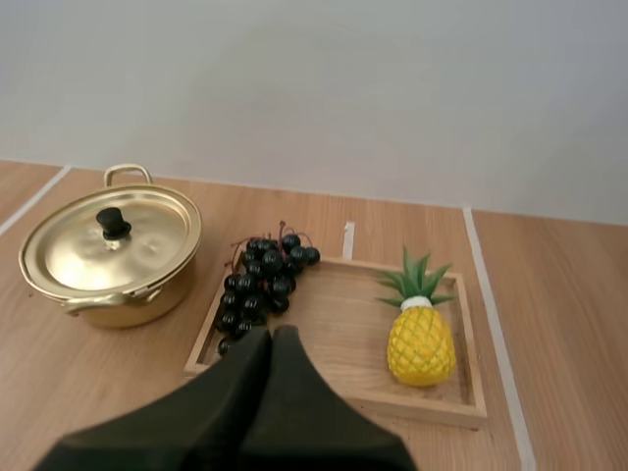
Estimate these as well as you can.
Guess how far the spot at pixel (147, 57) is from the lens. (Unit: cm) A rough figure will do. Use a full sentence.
The spot at pixel (147, 57) lies at roughly 46 cm from the camera.
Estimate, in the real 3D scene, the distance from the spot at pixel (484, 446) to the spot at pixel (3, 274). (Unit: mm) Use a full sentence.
The Euclidean distance from the spot at pixel (484, 446) to the spot at pixel (3, 274) measures 535 mm.
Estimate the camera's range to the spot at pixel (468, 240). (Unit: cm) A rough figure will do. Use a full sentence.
From the lens, the spot at pixel (468, 240) is about 50 cm away.
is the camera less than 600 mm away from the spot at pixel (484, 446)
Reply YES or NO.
YES
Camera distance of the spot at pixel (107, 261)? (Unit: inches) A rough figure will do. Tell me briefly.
The spot at pixel (107, 261) sits 14 in from the camera.
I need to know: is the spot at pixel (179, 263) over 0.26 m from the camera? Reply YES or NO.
YES
